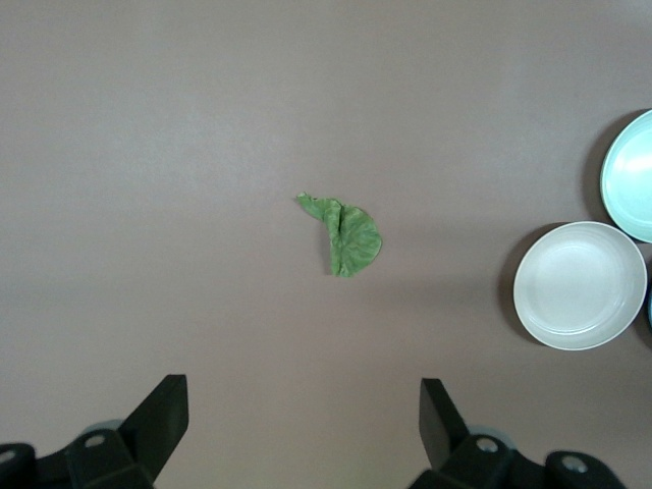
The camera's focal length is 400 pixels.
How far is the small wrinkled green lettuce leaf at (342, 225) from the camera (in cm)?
61.3
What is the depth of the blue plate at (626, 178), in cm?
57.3
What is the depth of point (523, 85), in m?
0.56
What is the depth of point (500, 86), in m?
0.56
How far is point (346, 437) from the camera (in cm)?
65.5
